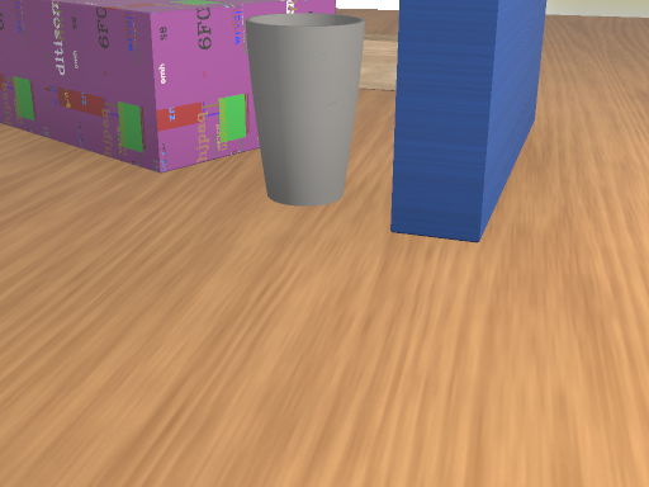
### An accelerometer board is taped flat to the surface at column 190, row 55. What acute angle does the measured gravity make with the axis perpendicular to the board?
90 degrees

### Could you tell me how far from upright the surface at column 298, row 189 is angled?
8 degrees

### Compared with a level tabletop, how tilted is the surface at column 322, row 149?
83 degrees

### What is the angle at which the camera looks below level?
21 degrees

